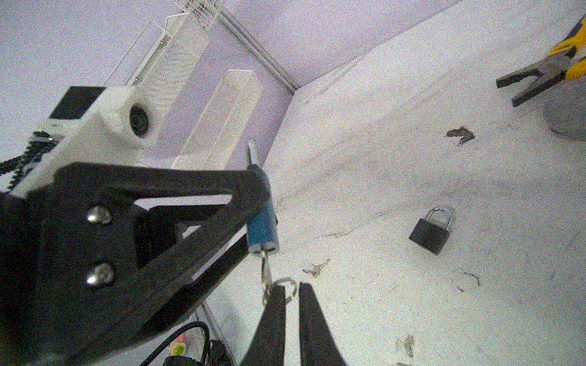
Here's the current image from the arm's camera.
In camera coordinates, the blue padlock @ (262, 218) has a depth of 3.7 in.
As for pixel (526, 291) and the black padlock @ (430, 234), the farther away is the black padlock @ (430, 234).
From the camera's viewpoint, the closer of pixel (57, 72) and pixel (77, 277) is pixel (77, 277).
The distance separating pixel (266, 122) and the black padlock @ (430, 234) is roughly 24.1 in.
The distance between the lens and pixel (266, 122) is 29.2 in.
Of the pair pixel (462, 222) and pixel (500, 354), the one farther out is pixel (462, 222).
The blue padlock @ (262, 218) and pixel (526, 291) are 9.5 in apart.
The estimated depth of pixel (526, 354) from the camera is 6.4 in.
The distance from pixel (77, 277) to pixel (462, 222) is 12.1 in.
